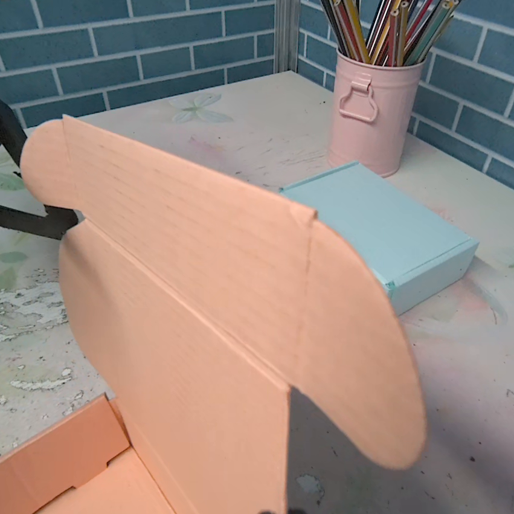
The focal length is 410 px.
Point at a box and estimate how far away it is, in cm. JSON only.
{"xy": [418, 253], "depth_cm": 33.4}
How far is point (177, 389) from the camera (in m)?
0.15
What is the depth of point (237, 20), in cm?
71.2
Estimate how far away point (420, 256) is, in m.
0.33
